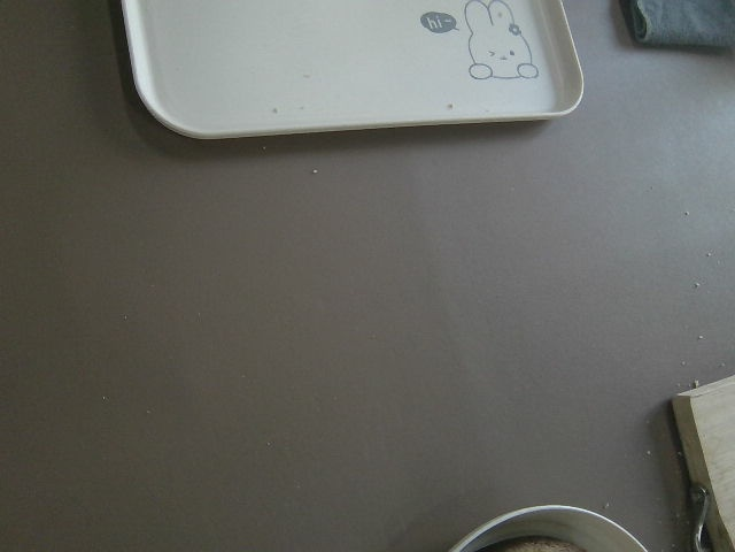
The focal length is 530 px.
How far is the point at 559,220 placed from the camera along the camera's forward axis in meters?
0.38

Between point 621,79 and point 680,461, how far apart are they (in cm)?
29.3

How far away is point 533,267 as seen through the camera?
363 millimetres

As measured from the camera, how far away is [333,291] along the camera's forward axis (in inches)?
12.25

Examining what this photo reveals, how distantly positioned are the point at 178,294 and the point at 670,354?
340 mm

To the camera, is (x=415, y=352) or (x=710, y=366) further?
(x=710, y=366)

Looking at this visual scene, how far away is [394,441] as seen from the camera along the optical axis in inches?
12.05

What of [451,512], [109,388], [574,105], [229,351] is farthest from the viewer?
[574,105]

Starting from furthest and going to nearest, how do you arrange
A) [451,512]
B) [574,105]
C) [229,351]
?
[574,105] → [451,512] → [229,351]

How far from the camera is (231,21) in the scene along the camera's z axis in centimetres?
32.2

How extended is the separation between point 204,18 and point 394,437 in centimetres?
27.0

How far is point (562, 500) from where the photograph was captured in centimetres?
33.5

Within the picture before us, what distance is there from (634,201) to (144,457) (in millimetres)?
374

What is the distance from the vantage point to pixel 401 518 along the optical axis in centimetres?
29.8

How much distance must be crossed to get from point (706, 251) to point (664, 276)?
2.13 inches

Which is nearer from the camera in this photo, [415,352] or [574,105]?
[415,352]

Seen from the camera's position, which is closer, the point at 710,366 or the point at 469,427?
the point at 469,427

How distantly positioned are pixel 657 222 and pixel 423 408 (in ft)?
0.80

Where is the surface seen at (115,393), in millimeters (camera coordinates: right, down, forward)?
(-124, 56, 263)

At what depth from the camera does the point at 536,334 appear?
353 millimetres

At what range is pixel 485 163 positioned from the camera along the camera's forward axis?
366mm

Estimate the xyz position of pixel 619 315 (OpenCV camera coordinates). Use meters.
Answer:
(0.179, 0.026, 0.380)

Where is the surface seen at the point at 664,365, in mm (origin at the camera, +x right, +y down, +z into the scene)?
(214, 62, 385)
